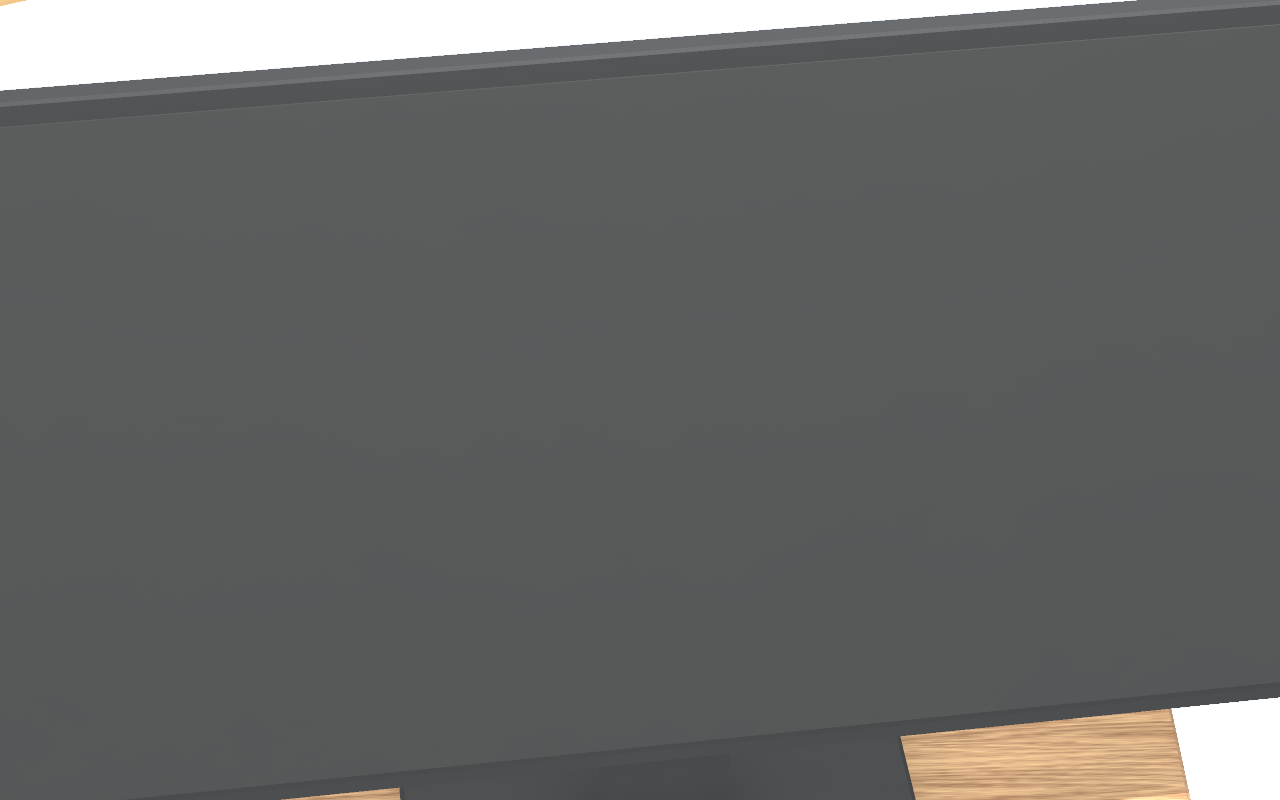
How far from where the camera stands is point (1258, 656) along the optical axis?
1.190 m

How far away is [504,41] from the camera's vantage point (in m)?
2.941

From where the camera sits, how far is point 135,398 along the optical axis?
100.7 centimetres

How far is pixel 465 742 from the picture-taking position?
116.3cm

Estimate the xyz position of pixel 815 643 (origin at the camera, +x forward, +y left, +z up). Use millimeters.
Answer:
(1147, -69, -96)

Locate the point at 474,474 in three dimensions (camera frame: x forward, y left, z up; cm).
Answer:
(105.5, 6.0, -2.7)

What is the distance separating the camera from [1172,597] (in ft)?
3.792

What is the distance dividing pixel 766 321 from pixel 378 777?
279 millimetres

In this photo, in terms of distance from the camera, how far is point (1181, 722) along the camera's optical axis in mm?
2322

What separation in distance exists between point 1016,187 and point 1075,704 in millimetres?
291

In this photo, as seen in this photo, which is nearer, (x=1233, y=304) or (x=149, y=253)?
(x=149, y=253)

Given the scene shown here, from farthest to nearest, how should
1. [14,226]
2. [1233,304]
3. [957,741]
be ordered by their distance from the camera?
[957,741]
[1233,304]
[14,226]

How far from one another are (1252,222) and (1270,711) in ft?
4.530

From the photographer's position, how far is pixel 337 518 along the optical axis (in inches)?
41.81

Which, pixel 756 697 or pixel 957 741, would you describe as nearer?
pixel 756 697

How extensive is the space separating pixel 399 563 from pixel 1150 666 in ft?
1.042

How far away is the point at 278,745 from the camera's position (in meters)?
1.149

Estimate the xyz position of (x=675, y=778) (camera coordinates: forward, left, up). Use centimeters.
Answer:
(121.3, -1.5, -15.8)

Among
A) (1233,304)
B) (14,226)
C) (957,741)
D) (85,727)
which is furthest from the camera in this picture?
(957,741)

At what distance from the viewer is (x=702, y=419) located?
3.445 ft

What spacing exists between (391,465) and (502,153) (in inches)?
5.83

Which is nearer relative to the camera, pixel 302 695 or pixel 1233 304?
pixel 1233 304

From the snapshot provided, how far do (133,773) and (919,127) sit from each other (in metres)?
0.419
